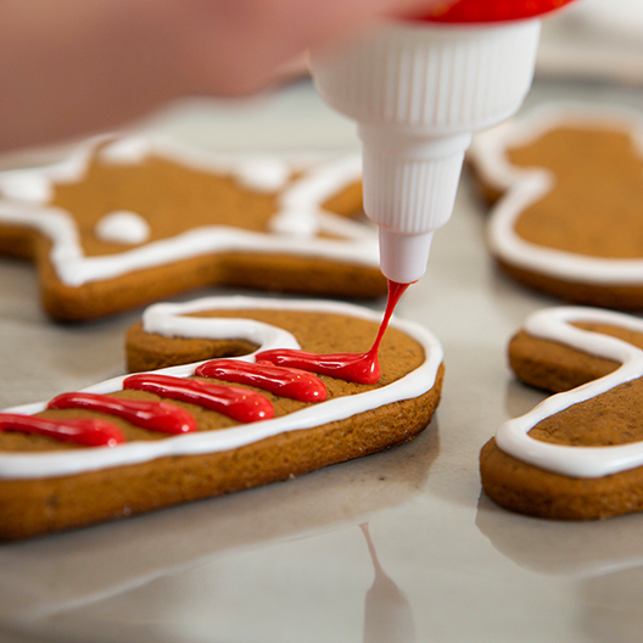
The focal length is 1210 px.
[request] Which object is longer along its longest side, the white plastic nozzle at (423, 117) or the white icing dot at (123, 228)?
A: the white plastic nozzle
B: the white icing dot
[reply] A
[request] Work out how far the white icing dot at (123, 228) is from the camera's viewpoint.
A: 54.8 cm
B: 112.7 cm
C: 26.7 cm
[reply] C
[request] Depth to the white plastic nozzle at (423, 117), please.
A: 16.2 cm
B: 8.2 cm
C: 31.9 cm
D: 62.9 cm
[reply] A
